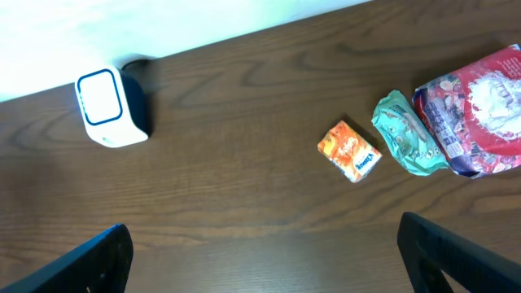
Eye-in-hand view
grip width for the teal pouch = 5cm
true width of the orange snack packet = 5cm
length (the orange snack packet) = 8cm
length estimate for the teal pouch = 11cm
the orange snack packet depth value = 36cm
